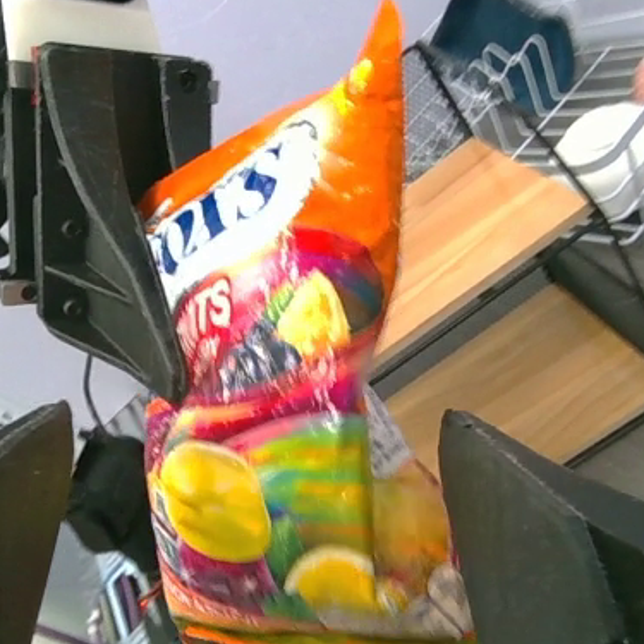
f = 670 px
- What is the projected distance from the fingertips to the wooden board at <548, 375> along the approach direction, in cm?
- ~21.4 cm
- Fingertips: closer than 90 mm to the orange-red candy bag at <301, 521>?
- yes
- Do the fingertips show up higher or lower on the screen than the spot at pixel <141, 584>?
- higher
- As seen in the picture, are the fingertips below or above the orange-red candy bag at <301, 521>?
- above
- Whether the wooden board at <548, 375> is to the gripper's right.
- yes
